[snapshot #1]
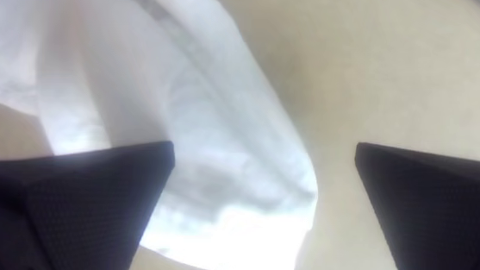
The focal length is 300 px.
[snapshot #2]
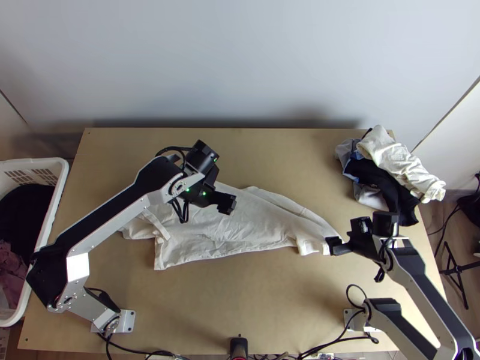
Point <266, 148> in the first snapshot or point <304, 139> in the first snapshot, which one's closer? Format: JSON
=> {"estimate": "point <266, 148> in the first snapshot"}
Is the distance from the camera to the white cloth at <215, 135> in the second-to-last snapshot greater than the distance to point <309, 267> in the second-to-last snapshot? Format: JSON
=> {"estimate": false}
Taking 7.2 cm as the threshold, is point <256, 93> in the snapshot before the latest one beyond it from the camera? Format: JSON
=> {"estimate": true}
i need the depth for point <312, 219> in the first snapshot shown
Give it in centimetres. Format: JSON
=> {"estimate_cm": 13.5}
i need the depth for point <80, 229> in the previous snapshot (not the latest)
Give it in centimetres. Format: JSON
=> {"estimate_cm": 6.0}
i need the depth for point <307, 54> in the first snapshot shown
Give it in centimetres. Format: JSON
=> {"estimate_cm": 15.1}
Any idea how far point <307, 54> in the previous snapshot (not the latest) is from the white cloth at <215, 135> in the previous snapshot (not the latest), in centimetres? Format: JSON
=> {"estimate_cm": 7.5}
